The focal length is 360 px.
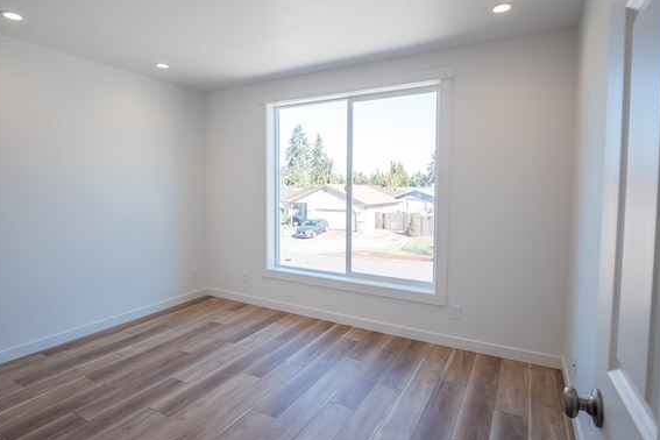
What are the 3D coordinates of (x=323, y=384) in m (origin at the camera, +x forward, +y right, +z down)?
(2.64, -0.06, 1.20)

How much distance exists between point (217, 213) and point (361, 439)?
3281mm

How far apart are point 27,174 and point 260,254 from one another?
234 cm

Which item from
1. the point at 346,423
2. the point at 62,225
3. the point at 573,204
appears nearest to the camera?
the point at 346,423

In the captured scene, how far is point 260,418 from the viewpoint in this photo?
2.24 m

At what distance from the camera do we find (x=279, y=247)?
4372mm

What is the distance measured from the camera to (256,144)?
13.7 feet

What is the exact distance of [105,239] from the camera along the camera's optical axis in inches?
139

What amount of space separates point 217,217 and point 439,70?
3116 millimetres

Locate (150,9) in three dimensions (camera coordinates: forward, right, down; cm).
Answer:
(237, -124, -145)

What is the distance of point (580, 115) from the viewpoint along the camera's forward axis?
97.1 inches

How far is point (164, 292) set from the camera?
417 centimetres

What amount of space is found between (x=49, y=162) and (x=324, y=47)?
2639 mm

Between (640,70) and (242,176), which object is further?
(242,176)

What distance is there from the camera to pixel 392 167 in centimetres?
354

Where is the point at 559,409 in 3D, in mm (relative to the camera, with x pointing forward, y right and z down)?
(2380, 1470, 1212)

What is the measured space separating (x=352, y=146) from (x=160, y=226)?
7.86 ft

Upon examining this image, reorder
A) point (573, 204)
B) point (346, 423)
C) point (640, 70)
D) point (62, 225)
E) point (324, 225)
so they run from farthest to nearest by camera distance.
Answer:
point (324, 225) → point (62, 225) → point (573, 204) → point (346, 423) → point (640, 70)

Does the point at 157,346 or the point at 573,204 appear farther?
the point at 157,346

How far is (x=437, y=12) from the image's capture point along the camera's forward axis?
2448 mm

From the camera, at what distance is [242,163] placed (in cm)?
431

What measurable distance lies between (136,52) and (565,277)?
13.4 feet
